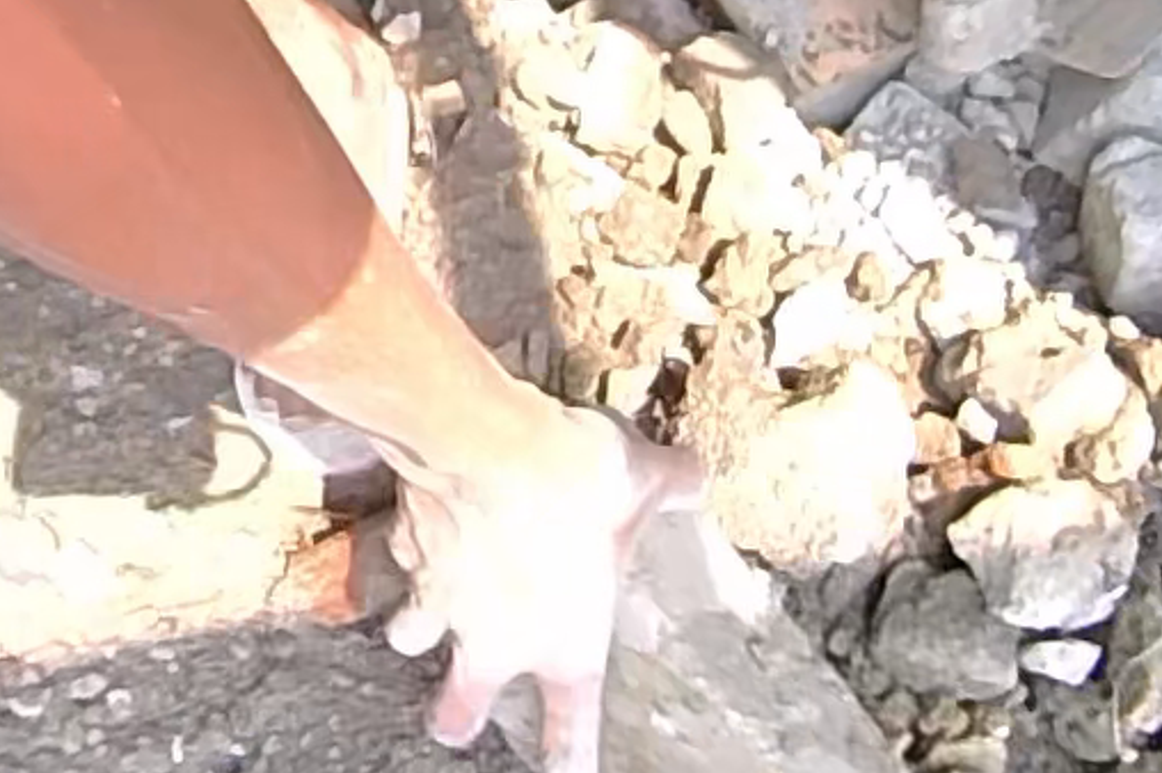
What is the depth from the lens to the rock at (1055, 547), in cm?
57.7
